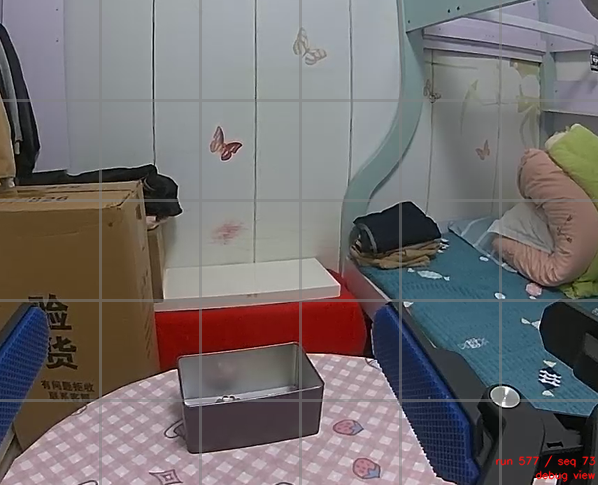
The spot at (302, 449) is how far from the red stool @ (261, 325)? 1.097 metres.
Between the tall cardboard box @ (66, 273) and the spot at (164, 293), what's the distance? 0.580 metres.
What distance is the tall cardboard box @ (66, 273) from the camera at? 0.923 metres.
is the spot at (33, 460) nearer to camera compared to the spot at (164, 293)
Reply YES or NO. YES.
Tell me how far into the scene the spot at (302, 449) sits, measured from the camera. 0.423 metres.
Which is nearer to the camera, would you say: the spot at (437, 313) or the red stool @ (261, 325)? The spot at (437, 313).
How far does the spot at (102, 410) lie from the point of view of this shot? 0.451 metres.
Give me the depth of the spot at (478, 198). 2.017 metres.
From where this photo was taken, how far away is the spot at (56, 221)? 0.876 metres.
